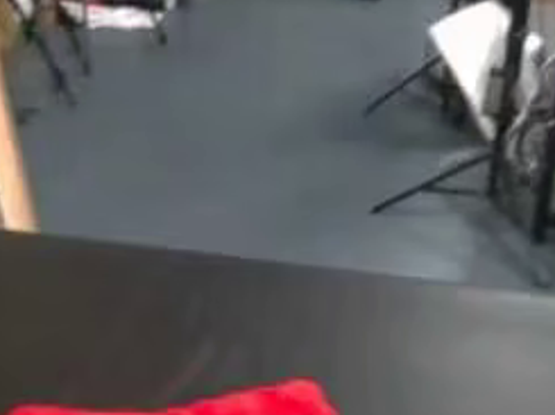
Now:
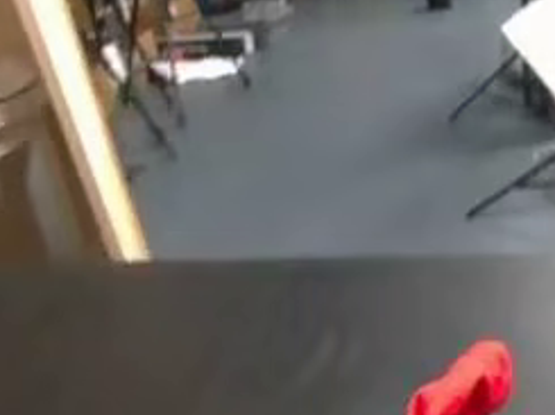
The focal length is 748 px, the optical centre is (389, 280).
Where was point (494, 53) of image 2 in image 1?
[419, 52]
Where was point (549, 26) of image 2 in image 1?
[474, 35]
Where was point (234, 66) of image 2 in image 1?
[151, 20]
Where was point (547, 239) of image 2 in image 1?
[446, 244]
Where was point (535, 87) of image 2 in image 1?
[454, 93]
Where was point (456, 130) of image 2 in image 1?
[370, 123]
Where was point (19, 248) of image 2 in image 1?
out of view
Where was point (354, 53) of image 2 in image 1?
[278, 28]
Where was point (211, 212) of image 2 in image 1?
[106, 169]
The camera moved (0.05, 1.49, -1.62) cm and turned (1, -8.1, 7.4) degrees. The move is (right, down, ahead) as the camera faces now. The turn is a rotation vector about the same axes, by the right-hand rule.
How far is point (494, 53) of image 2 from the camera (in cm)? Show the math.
In image 1: (419, 52)
Lens distortion: small
Corrected for the turn = (419, 52) rotated by (-1, 8.1, -7.4) degrees = (496, 54)
Disparity in x = 496 - 494 = 2 px, too small to triangulate
Estimated depth ≈ 419.3 cm
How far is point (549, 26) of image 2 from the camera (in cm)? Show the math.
In image 1: (474, 35)
Lens distortion: small
Corrected for the turn = (474, 35) rotated by (-1, 8.1, -7.4) degrees = (550, 28)
Disparity in y = 28 - 26 = 2 px, too small to triangulate
Estimated depth ≈ 300.8 cm
